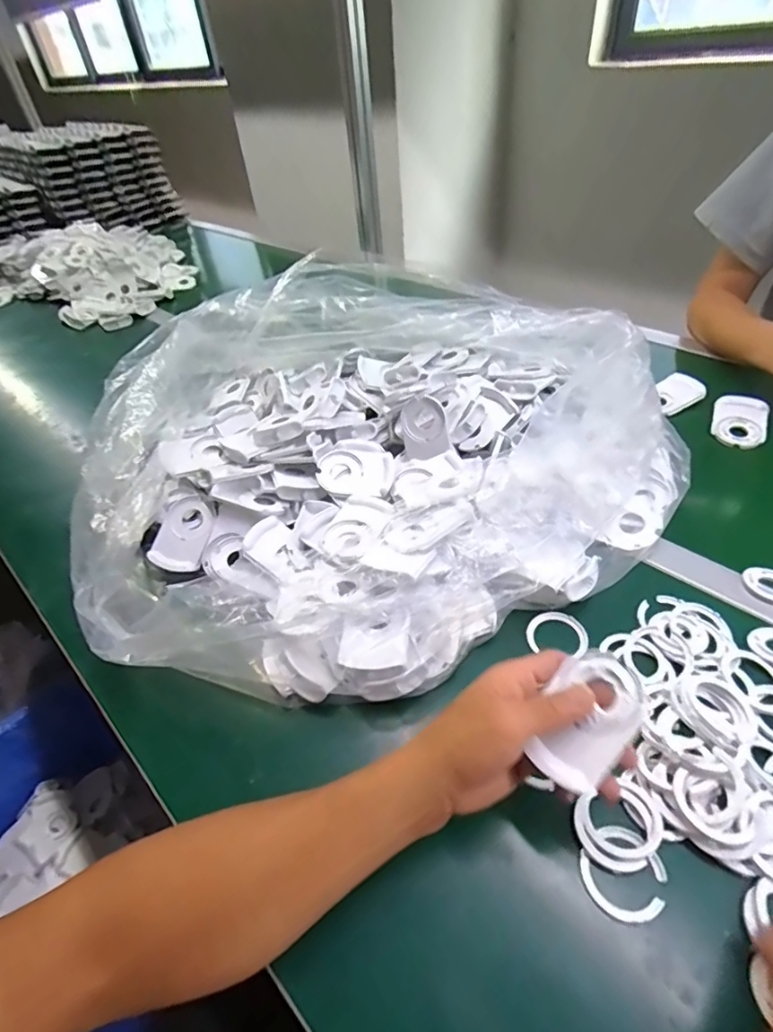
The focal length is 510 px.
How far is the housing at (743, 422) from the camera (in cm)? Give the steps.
Endpoints: (711, 423), (768, 423)
True size ≈ 7.2 cm
Apparent size = 768 - 711 = 57 px
Distance from the camera = focal length × true size / apparent size = 510 × 7.2 / 57 = 64.4 cm
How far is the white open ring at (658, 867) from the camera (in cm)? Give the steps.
Endpoints: (622, 827), (623, 923)
True size ≈ 6.1 cm
Apparent size = √((623 - 622)² + (923 - 827)²) = 96 px
Distance from the camera = focal length × true size / apparent size = 510 × 6.1 / 96 = 32.4 cm
